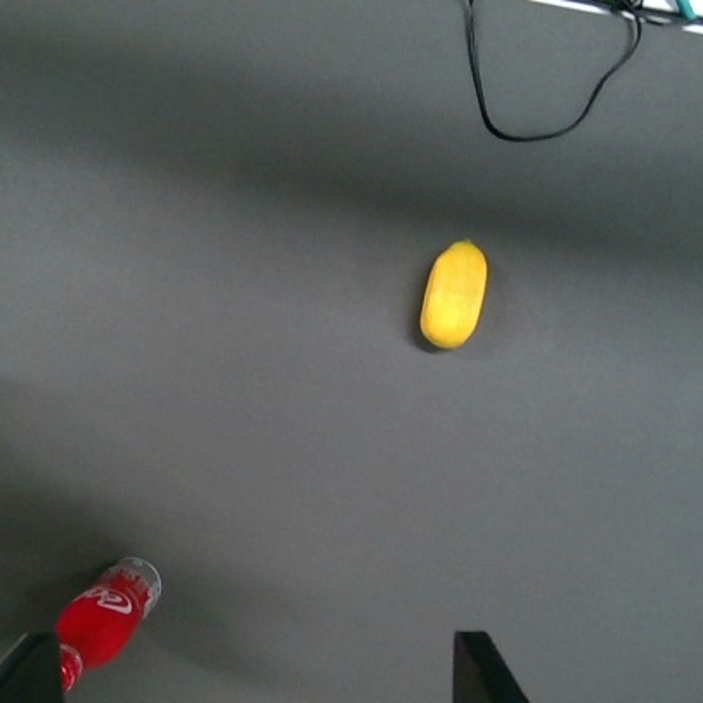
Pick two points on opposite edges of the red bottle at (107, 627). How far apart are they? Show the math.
Physical size ≈ 5.1 cm
Edge pixels: (80, 595), (124, 646)
Apparent size = sqrt((124 - 80)^2 + (646 - 595)^2) = 67 px
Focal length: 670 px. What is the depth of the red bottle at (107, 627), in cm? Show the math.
Distance = focal length * physical size / apparent size = 670 * 5.1 / 67 = 51.0 cm
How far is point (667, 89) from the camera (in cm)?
56.9
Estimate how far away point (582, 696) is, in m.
0.608
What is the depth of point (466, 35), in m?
0.569
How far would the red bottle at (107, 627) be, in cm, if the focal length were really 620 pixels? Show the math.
Distance = focal length * physical size / apparent size = 620 * 5.1 / 67 = 47.2 cm
